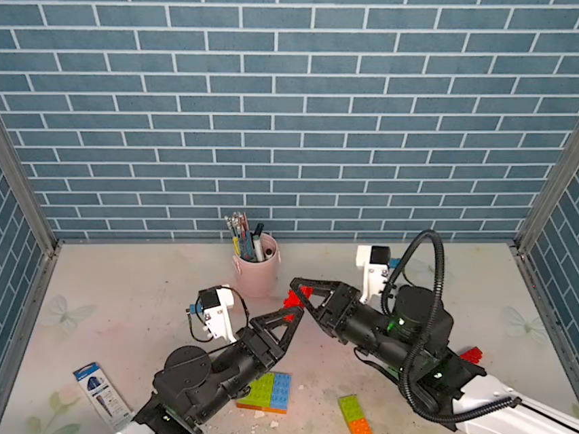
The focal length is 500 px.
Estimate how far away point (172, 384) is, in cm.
58.4
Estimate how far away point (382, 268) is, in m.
0.707
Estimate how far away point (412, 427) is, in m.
0.936
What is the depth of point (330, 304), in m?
0.687
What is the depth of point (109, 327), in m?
1.079
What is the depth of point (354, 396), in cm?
96.6
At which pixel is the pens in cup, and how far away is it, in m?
(246, 243), 1.036 m
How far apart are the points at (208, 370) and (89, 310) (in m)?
0.609
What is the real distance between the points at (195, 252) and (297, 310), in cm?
58.1
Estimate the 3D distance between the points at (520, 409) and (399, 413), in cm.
42.8
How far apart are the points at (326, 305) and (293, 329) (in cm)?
7.1
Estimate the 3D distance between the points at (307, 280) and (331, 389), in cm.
34.1
